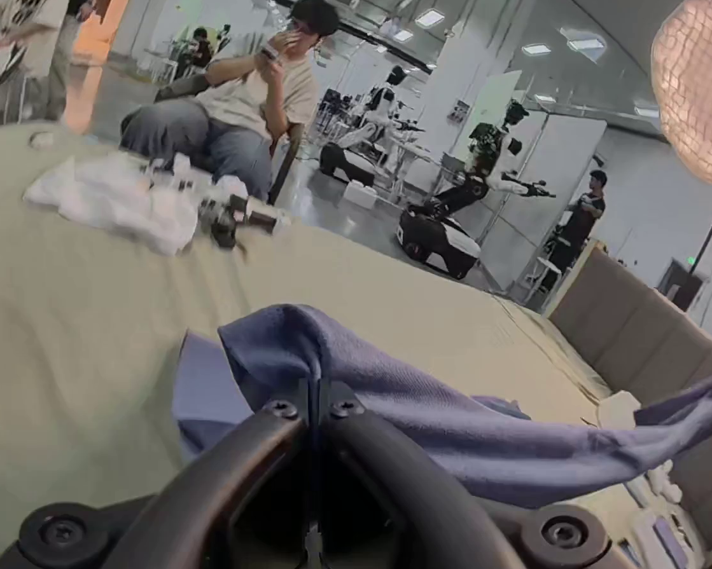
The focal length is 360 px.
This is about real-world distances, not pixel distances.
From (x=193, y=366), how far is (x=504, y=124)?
2979 millimetres

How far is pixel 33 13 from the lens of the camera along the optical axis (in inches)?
33.62

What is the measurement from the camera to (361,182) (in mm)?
3971

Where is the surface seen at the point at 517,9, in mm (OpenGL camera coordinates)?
(3035, 4604, -4670)

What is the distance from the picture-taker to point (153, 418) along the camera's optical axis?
32.1 centimetres

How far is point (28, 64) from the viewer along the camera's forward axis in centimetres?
104.3

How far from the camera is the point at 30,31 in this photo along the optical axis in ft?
3.019

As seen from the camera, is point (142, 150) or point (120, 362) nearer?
point (120, 362)

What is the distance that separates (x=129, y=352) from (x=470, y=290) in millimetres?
1101

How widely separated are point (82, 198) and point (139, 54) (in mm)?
6751

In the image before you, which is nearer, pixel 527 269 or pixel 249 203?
pixel 249 203

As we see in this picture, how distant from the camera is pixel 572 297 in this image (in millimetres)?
1288

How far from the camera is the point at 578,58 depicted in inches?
237.73

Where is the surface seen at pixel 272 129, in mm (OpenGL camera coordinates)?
(-344, 642, -1371)

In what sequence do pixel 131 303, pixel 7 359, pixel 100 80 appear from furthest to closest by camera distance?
pixel 100 80 → pixel 131 303 → pixel 7 359

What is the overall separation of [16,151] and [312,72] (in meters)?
1.252

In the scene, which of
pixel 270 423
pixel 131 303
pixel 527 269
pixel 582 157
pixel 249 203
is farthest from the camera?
pixel 527 269

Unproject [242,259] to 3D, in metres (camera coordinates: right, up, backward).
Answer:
(-0.223, 0.047, -0.683)

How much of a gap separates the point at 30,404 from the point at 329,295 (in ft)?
1.855

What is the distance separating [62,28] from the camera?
4.174 feet

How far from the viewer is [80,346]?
32.8 cm

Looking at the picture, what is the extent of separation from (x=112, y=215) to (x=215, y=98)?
0.942 metres

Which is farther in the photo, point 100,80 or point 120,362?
point 100,80
